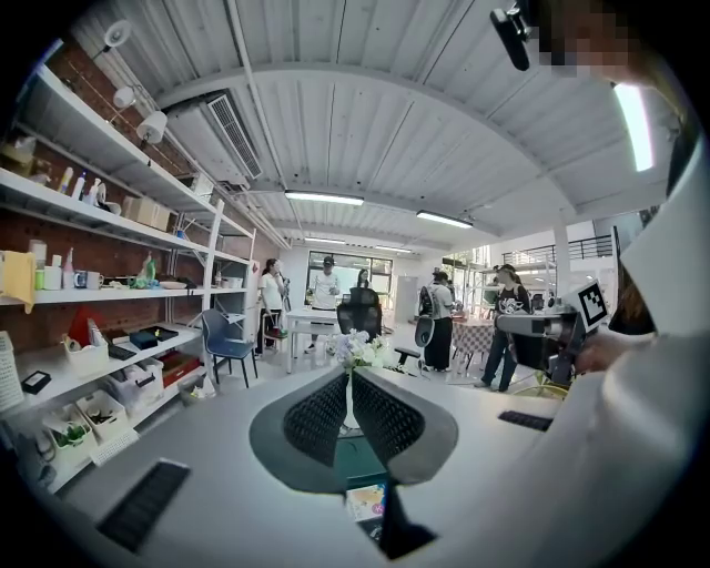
Input: Which of pixel column 426, row 175 and pixel column 236, row 377 is at the front, depth-wise?
Output: Pixel column 236, row 377.
Input: Tell me the distance between the camera and pixel column 328, row 168. In meters, please.
Output: About 2.16 meters.
Input: Pixel column 291, row 160 or pixel column 212, row 312, farther from camera?
Output: Pixel column 291, row 160.
Input: What's the camera depth reading for pixel column 348, row 328? In meters, please.
Output: About 1.30 meters.
Input: What's the length of the vector from pixel column 328, row 168 to pixel column 363, row 312? In meters, please.
Output: About 2.14 meters.
Input: What's the distance to pixel column 363, row 312 from the camera position? In meters, please.
Output: About 1.42 meters.
